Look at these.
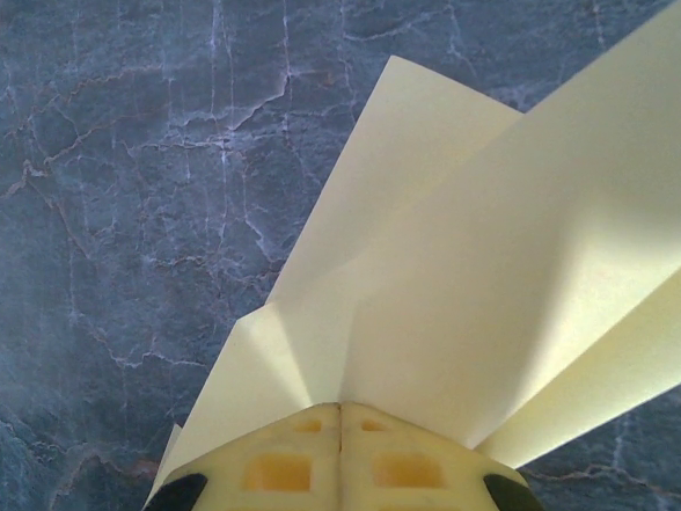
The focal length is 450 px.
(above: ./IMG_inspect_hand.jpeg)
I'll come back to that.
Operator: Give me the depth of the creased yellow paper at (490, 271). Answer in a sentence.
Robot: The depth at the creased yellow paper at (490, 271) is 7.6 cm.
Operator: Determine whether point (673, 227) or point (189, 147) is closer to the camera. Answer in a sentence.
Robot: Of point (673, 227) and point (189, 147), the camera is closer to point (673, 227).
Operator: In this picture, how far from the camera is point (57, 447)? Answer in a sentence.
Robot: Point (57, 447) appears at a camera distance of 14.6 cm.
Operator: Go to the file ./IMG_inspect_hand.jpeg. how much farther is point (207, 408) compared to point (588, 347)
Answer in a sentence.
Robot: The extra depth of point (207, 408) over point (588, 347) is 4.3 cm.
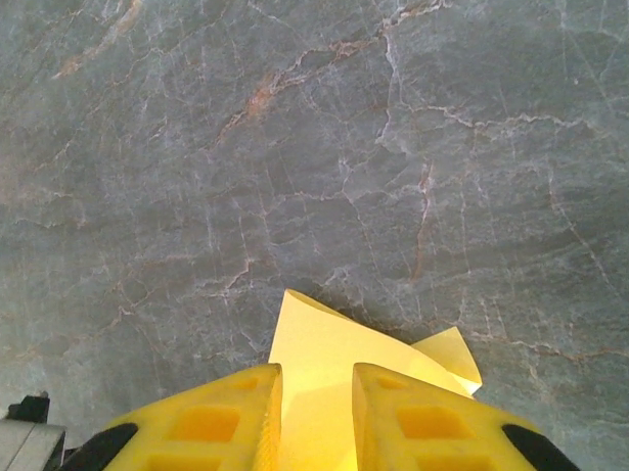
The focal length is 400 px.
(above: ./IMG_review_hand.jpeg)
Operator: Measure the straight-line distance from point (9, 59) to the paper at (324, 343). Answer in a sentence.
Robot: The vector from point (9, 59) to the paper at (324, 343) has a length of 32.9 cm.
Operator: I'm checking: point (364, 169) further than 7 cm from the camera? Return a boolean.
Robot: true
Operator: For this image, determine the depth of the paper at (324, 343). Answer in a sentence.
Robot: The depth at the paper at (324, 343) is 16.2 cm.
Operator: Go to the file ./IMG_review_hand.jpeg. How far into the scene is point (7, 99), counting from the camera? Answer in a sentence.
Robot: The camera's distance to point (7, 99) comes out to 30.8 cm.
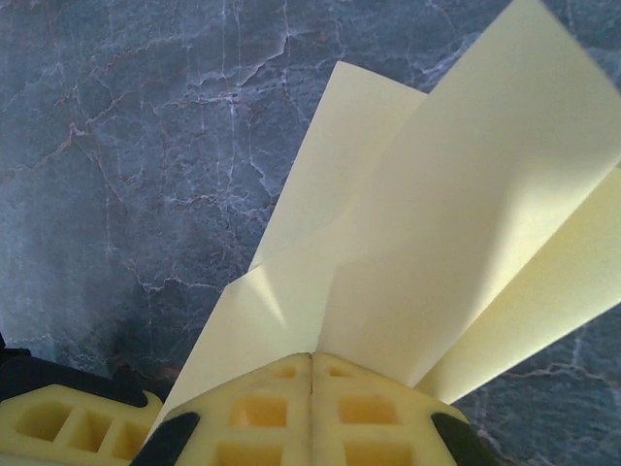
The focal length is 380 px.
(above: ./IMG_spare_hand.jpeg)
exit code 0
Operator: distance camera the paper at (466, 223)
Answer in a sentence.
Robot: From the lens, the paper at (466, 223) is about 7.3 cm away.
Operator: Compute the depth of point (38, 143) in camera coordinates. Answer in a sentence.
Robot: In this image, the depth of point (38, 143) is roughly 16.8 cm.
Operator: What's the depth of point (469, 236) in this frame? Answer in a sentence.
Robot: Looking through the camera, point (469, 236) is about 7.3 cm away.
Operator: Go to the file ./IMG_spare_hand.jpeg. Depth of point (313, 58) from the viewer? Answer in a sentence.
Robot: Relative to the camera, point (313, 58) sits at a depth of 9.4 cm.
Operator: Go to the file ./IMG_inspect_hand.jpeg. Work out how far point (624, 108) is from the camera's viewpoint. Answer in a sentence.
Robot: The camera's distance to point (624, 108) comes out to 6.8 cm.
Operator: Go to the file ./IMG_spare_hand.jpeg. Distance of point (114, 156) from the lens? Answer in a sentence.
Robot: The distance from the camera to point (114, 156) is 13.8 cm.
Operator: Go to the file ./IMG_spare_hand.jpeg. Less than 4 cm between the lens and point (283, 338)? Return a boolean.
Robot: false
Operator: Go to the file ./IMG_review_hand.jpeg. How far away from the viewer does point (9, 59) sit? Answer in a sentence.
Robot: The camera's distance to point (9, 59) comes out to 30.4 cm.
